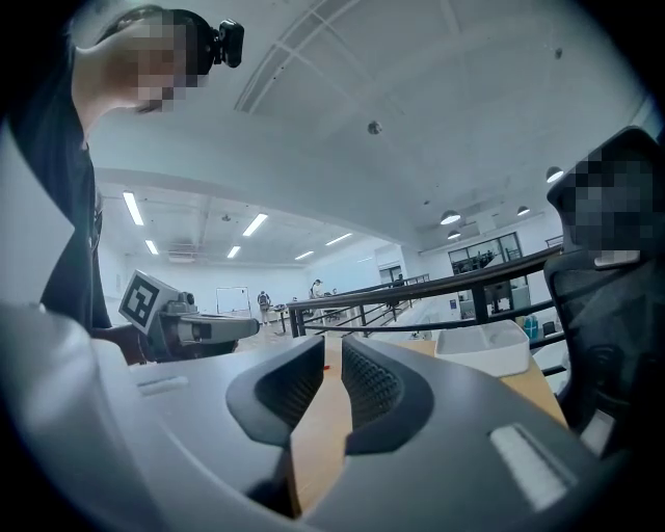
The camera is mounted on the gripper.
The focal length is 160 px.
Which is closer to the camera if you compare the spot at 475,215 and the spot at 447,166?
a) the spot at 447,166 b) the spot at 475,215

a)

Is the separation between the spot at 196,271 and the camera under 2 meters?
a) No b) Yes

a)

Guess how far the spot at 349,139 is from the lens.
a) 2.4 meters b) 0.5 meters c) 1.1 meters

a)

